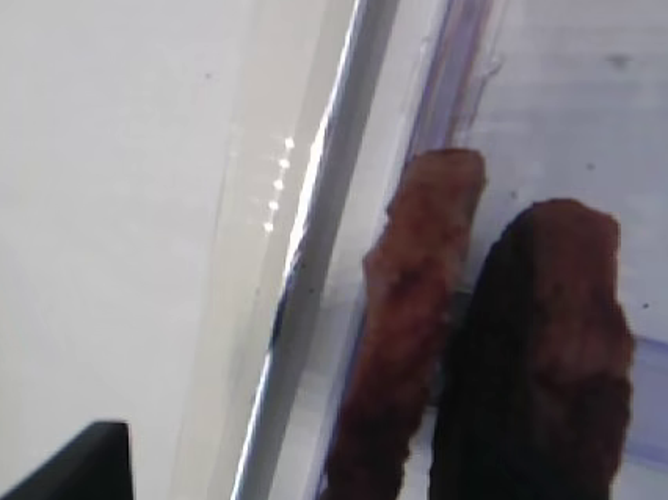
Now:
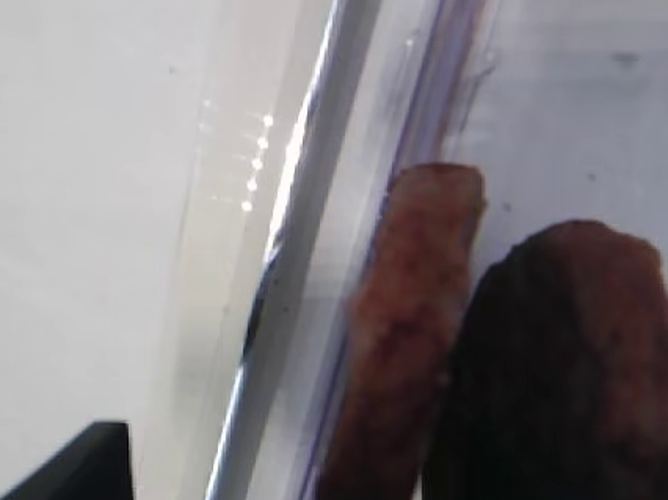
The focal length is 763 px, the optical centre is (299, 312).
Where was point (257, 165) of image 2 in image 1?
[284, 164]
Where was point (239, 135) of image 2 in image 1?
[267, 136]
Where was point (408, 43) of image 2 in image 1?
[421, 48]
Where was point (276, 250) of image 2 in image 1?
[302, 235]
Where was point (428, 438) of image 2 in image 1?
[434, 368]
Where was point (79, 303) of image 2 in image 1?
[125, 285]
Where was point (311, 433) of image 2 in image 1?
[335, 404]
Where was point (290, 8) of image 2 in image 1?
[315, 18]
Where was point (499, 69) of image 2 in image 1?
[503, 70]
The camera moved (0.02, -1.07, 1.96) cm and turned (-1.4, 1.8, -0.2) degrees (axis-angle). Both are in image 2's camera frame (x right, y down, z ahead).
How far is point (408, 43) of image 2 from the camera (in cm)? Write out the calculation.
Same point in image 1: (421, 48)
Lens distortion: small
Without the rotation = (421, 48) rotated by (1.4, -1.8, 0.2) degrees = (398, 29)
Parallax in y = 29 - 43 = -14 px
Pixels from centre = 29 - 312 = -283 px
Depth = (focal length * move down - pixels from centre * move ahead) / parallax = (763 * (-1.07) - (-283) * 1.96) / (-14) = (-816.41 - (-554.68)) / (-14) = -261.73 / (-14) = 18.7 cm
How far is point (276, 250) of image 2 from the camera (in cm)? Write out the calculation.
Same point in image 1: (302, 235)
Lens distortion: small
Without the rotation = (302, 235) rotated by (1.4, -1.8, 0.2) degrees = (278, 216)
Parallax in y = 216 - 250 = -34 px
Pixels from centre = 216 - 312 = -96 px
Depth = (focal length * move down - pixels from centre * move ahead) / parallax = (763 * (-1.07) - (-96) * 1.96) / (-34) = (-816.41 - (-188.16)) / (-34) = -628.25 / (-34) = 18.5 cm
